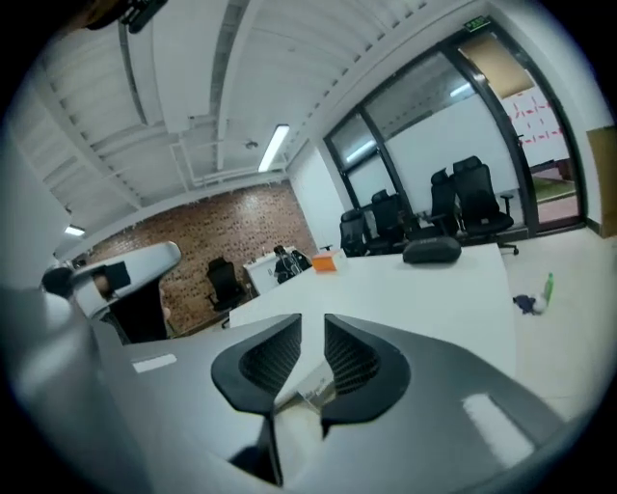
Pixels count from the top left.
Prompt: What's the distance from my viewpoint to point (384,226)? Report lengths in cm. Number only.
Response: 210.6

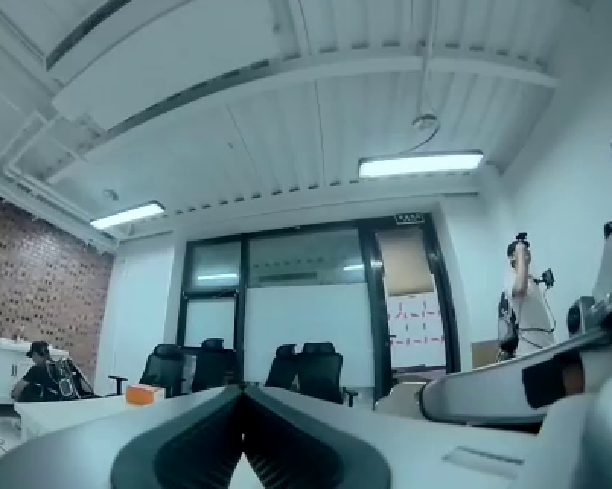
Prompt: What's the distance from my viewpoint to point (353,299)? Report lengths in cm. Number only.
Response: 271.9

